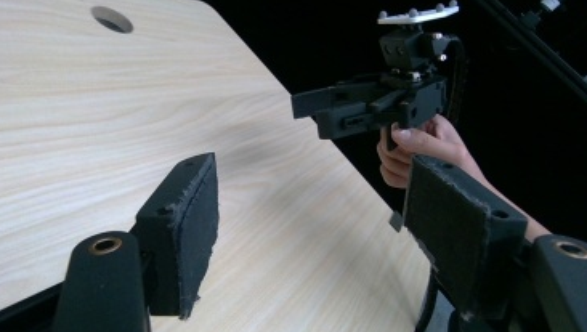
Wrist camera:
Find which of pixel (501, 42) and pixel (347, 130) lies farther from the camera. Pixel (501, 42).
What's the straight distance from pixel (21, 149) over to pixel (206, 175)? 23.9 centimetres.
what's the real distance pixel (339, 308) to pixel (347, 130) 18.6 centimetres.
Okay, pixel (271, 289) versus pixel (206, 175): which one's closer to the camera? Pixel (206, 175).
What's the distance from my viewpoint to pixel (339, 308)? 35.5 centimetres.
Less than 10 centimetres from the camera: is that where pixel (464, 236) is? Yep.
